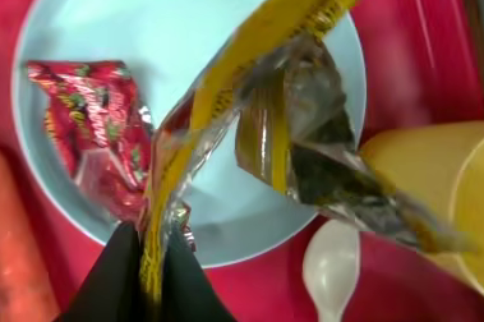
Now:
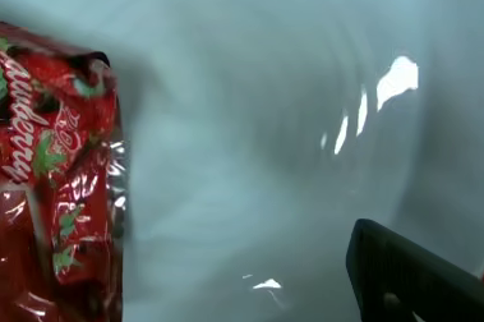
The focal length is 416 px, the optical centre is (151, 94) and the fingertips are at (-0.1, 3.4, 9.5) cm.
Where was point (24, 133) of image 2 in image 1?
[97, 121]
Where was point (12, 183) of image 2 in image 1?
[100, 148]
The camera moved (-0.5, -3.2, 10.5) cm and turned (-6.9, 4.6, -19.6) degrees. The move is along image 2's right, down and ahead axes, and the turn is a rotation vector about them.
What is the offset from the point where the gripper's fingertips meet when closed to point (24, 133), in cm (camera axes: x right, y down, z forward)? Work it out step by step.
Match in image 1: (97, 121)
Lens distortion: small
With the camera's turn undone = (97, 121) rotated by (6.9, -4.6, 19.6) degrees = (66, 46)
Shift in y = 46 − 133 = -87 px
Pixels from centre = 46 − 94 = -48 px
Depth = (focal length × move down − pixels from centre × move ahead) ÷ shift = (416 × (-3.2) − (-48) × 10.5) ÷ (-87) = (-1331.2 − (-504)) ÷ (-87) = -827.2 ÷ (-87) = 9.5 cm
Right of the camera = (x − centre x) × depth ÷ focal length = (24 − 151) × 9.5 ÷ 416 = -2.9 cm
Down from the camera = (y − centre y) × depth ÷ focal length = (133 − 94) × 9.5 ÷ 416 = 0.9 cm
From the fingertips = (right, down, depth) − fingertips = (-2.9, 0.9, 9.5) − (-0.1, 3.4, 9.5) = (-2.8, -2.5, 0.0) cm
Between the fingers? no
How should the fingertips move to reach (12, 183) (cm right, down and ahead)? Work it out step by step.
Match in image 1: (100, 148)
Lens distortion: small
With the camera's turn undone = (100, 148) rotated by (6.9, -4.6, 19.6) degrees = (60, 73)
Shift in y = 73 − 183 = -110 px
Pixels from centre = 73 − 94 = -21 px
Depth = (focal length × move down − pixels from centre × move ahead) ÷ shift = (416 × (-3.2) − (-21) × 10.5) ÷ (-110) = (-1331.2 − (-220.5)) ÷ (-110) = -1110.7 ÷ (-110) = 10.1 cm
Right of the camera = (x − centre x) × depth ÷ focal length = (12 − 151) × 10.1 ÷ 416 = -3.4 cm
Down from the camera = (y − centre y) × depth ÷ focal length = (183 − 94) × 10.1 ÷ 416 = 2.2 cm
From the fingertips = (right, down, depth) − fingertips = (-3.4, 2.2, 10.1) − (-0.1, 3.4, 9.5) = (-3.3, -1.2, 0.6) cm
Between the fingers? maybe
